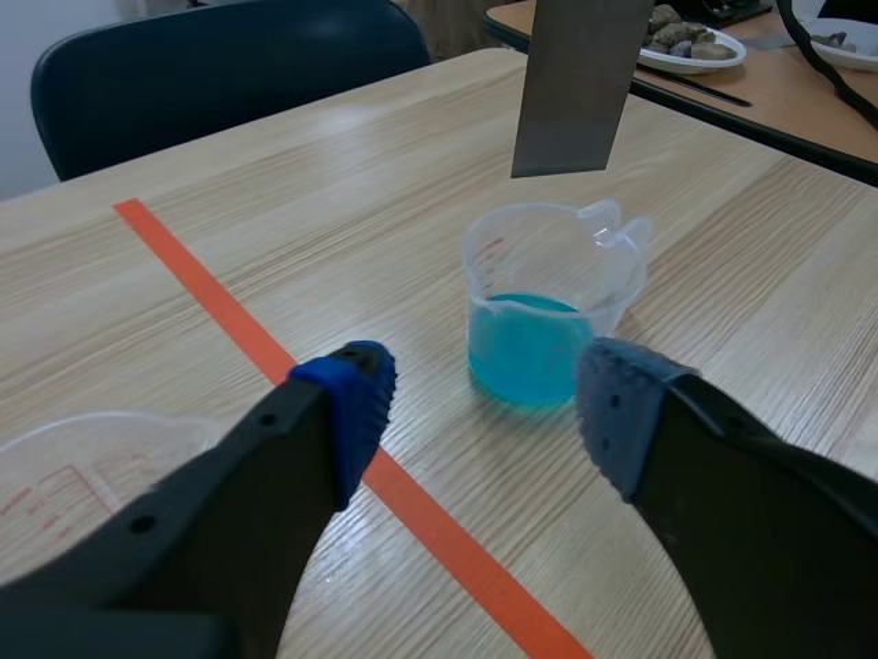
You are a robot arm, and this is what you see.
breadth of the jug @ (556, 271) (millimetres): 84
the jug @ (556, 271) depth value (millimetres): 330
